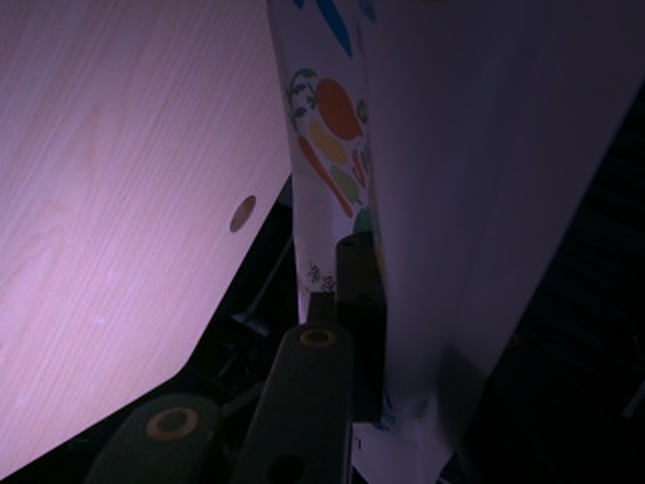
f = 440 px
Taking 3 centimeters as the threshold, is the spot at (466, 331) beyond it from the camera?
Yes.
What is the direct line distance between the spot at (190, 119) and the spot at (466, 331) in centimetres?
29.8 centimeters.
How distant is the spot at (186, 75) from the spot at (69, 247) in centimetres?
13.1 centimeters.
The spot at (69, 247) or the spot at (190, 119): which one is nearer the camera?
The spot at (69, 247).
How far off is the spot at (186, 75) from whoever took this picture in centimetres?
29.0 centimeters.
